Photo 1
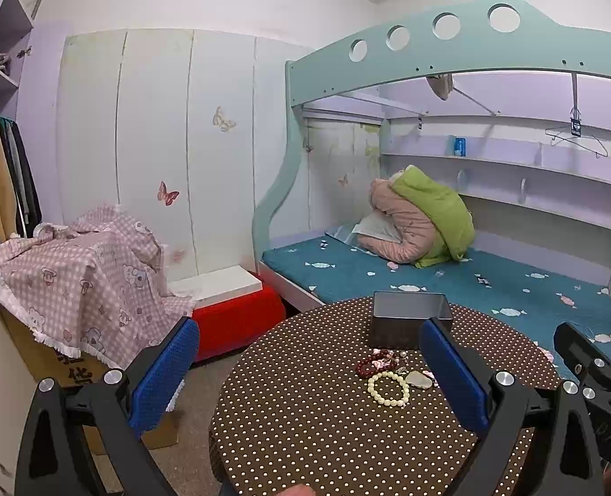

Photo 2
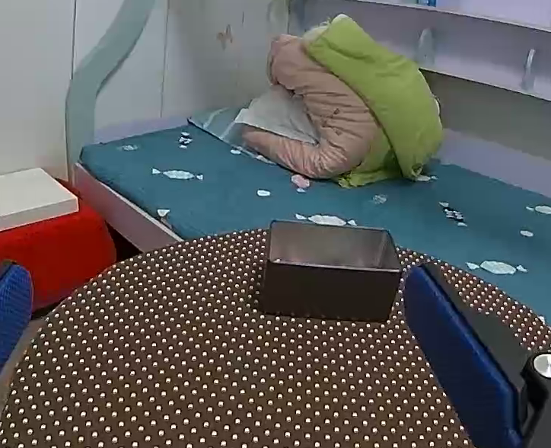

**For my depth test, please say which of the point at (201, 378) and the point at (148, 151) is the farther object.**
point at (148, 151)

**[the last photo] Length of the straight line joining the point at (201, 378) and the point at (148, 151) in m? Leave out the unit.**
1.35

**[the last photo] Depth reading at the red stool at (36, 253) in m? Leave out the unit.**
1.24

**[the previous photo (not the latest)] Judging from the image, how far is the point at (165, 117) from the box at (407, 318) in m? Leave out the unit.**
1.44

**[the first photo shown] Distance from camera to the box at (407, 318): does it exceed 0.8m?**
No.

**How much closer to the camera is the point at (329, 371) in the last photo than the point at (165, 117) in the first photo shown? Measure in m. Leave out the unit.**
0.76

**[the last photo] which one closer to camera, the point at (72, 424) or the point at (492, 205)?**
point at (72, 424)

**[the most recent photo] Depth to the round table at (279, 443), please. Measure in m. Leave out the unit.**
0.35

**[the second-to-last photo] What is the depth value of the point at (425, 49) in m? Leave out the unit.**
0.75

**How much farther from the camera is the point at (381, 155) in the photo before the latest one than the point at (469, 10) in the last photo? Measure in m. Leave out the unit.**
0.52

